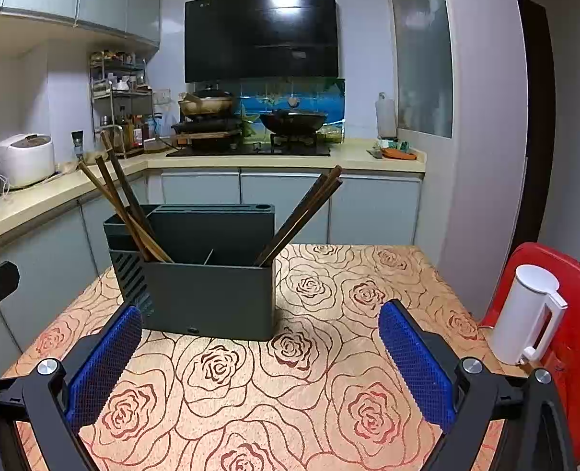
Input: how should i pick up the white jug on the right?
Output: by its handle, keeping it upright
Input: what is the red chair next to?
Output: it's next to the table, by the white jug.
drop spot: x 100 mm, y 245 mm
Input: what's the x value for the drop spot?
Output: 100 mm
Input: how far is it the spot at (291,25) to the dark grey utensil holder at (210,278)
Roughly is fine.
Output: 1483 millimeters
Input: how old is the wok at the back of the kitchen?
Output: i can't tell its age from a photo.
